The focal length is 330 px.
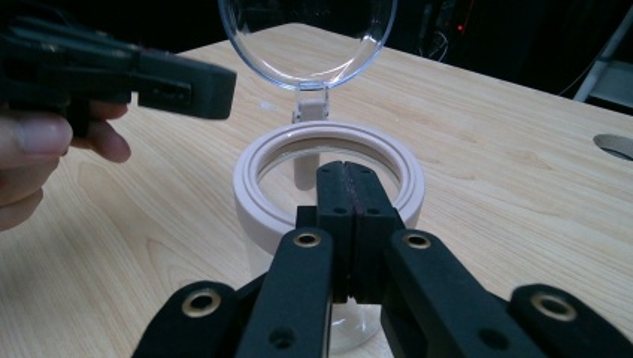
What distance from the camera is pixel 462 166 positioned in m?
0.29

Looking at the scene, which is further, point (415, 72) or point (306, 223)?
point (415, 72)

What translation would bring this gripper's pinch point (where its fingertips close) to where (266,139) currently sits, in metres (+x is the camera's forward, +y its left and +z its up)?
(0.039, 0.032, 0.025)

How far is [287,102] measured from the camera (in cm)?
38.2

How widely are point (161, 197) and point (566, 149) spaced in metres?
0.37

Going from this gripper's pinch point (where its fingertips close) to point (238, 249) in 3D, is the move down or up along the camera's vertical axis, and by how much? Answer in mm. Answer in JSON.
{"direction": "down", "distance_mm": 41}

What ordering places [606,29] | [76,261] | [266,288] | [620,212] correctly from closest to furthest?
[266,288] → [76,261] → [620,212] → [606,29]

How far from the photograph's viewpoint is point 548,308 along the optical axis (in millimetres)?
55

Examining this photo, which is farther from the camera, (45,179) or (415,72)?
(415,72)

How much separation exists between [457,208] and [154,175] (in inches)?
9.84

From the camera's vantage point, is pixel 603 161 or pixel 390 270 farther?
pixel 603 161

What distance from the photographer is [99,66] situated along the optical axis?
0.12 meters

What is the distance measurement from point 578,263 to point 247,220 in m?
0.22

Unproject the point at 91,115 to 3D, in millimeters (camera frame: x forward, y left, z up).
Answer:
(155, 108, 31)

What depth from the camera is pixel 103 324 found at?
177 mm

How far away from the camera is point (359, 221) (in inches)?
3.11

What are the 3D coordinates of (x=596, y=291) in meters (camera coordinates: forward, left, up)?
(0.196, -0.171, -0.069)

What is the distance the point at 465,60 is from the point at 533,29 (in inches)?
15.31

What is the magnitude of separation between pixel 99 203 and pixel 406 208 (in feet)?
0.80

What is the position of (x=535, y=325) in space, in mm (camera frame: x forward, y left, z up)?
(51, -35, -23)

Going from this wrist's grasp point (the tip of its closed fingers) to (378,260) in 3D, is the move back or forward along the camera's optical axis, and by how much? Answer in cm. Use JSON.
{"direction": "back", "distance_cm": 3.4}

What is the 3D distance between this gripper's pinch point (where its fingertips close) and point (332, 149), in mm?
58

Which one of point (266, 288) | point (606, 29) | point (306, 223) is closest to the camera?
point (266, 288)

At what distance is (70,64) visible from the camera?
11.8 cm

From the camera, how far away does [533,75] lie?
140.2 centimetres

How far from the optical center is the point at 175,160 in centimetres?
29.3

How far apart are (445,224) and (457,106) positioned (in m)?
0.20
